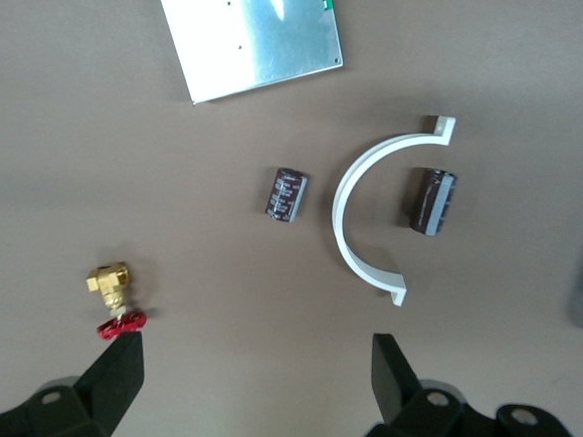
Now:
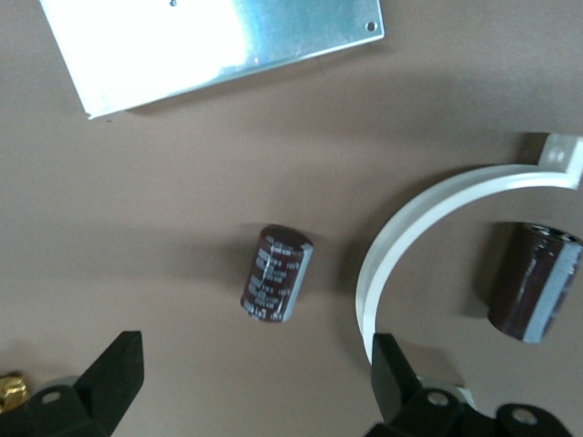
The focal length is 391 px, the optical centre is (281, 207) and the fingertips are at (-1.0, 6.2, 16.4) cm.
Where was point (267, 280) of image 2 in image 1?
[281, 195]
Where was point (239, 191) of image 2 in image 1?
[266, 147]
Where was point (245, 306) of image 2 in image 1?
[268, 212]
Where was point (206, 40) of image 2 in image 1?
[254, 66]
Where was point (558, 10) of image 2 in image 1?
[439, 49]
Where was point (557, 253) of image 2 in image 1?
[440, 181]
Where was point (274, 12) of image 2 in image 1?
[289, 53]
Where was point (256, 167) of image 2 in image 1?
[276, 133]
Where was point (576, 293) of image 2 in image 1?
[454, 205]
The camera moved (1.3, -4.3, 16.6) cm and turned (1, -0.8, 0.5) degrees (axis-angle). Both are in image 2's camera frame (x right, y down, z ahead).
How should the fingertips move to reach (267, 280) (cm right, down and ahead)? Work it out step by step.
Match in image 1: (281, 195)
Lens distortion: small
Corrected for the turn = (281, 195) rotated by (-1, 0.8, -0.5) degrees = (286, 202)
Disparity in y = 202 - 280 = -78 px
Pixels from centre = 202 - 207 = -5 px
Depth = (focal length * move down - pixels from centre * move ahead) / disparity = (391 * (-4.3) - (-5) * 16.6) / (-78) = (-1681.3 - (-83)) / (-78) = -1598.3 / (-78) = 20.5 cm
Right of the camera = (x - centre x) * depth / focal length = (267 - 281) * 20.5 / 391 = -0.7 cm
Down from the camera = (y - centre y) * depth / focal length = (280 - 207) * 20.5 / 391 = 3.8 cm
From the fingertips = (right, down, depth) - fingertips = (-0.7, 3.8, 20.5) - (-1.0, 6.2, 16.4) = (0.3, -2.4, 4.1) cm
Between the fingers? no
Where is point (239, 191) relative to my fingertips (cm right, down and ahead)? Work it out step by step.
Match in image 1: (266, 147)
Lens distortion: small
Corrected for the turn = (266, 147) rotated by (-1, 0.8, -0.5) degrees = (271, 154)
Disparity in y = 154 - 191 = -37 px
Pixels from centre = 154 - 207 = -53 px
Depth = (focal length * move down - pixels from centre * move ahead) / disparity = (391 * (-4.3) - (-53) * 16.6) / (-37) = (-1681.3 - (-879.8)) / (-37) = -801.5 / (-37) = 21.7 cm
Right of the camera = (x - centre x) * depth / focal length = (239 - 281) * 21.7 / 391 = -2.3 cm
Down from the camera = (y - centre y) * depth / focal length = (191 - 207) * 21.7 / 391 = -0.9 cm
From the fingertips = (right, down, depth) - fingertips = (-2.3, -0.9, 21.7) - (-1.0, 6.2, 16.4) = (-1.3, -7.1, 5.3) cm
Between the fingers? no
